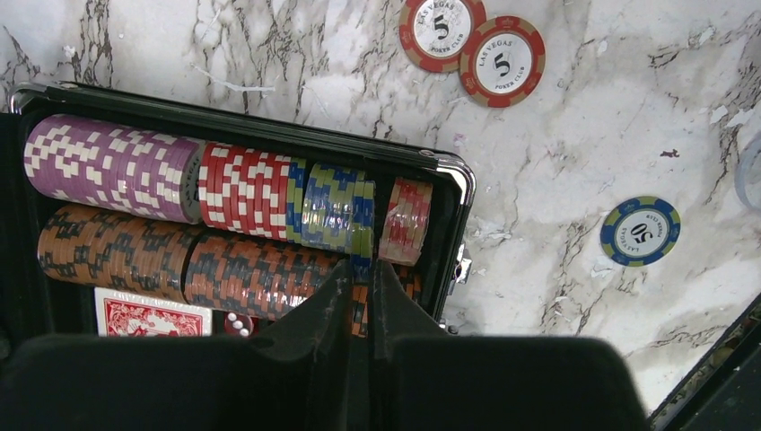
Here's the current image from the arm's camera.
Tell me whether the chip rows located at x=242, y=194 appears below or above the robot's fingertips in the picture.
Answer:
Above.
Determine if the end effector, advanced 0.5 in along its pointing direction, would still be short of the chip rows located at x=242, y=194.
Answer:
Yes.
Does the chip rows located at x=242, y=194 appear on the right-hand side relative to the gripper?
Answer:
No.
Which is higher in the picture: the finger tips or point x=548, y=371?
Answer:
The finger tips.
